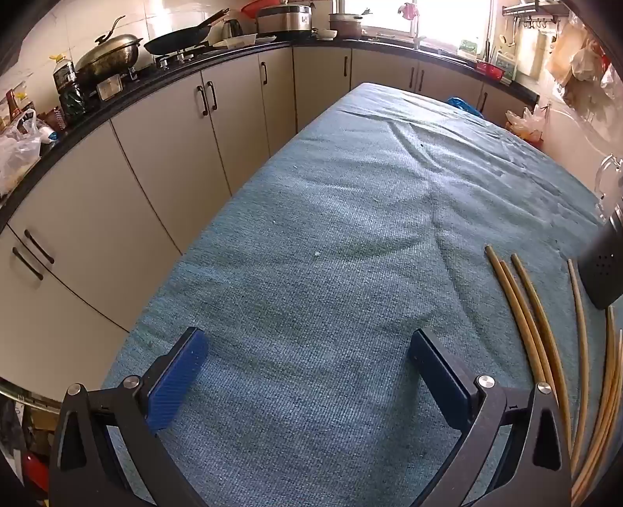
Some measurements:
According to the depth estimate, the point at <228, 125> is 0.890 meters from the camera.
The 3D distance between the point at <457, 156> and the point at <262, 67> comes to 1.117 meters.
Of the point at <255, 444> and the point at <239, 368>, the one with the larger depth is the point at <239, 368>.
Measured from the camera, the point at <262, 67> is 0.898 meters away.
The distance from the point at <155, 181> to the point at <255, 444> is 0.823 meters.
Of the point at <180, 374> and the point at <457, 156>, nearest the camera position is the point at <180, 374>.
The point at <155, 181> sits 0.652 meters from the camera.
